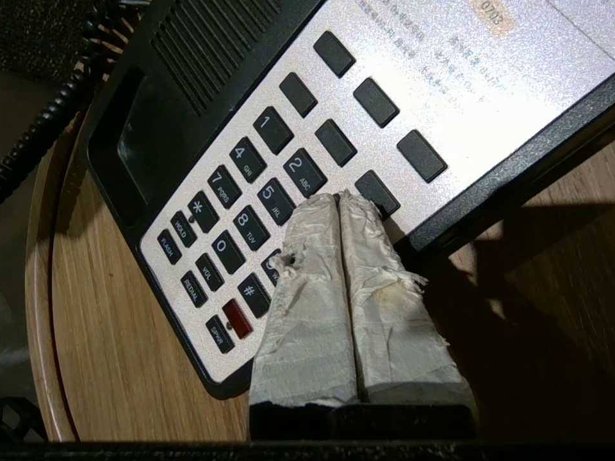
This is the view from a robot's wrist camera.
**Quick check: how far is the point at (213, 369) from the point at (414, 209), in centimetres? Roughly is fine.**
About 11 centimetres.

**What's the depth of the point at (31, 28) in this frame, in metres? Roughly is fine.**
About 0.35 metres.

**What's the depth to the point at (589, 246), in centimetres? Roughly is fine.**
About 14 centimetres.

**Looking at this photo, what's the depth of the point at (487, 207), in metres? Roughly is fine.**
About 0.12 metres.

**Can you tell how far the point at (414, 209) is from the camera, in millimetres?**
About 123 millimetres.

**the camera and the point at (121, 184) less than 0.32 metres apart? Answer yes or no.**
Yes.

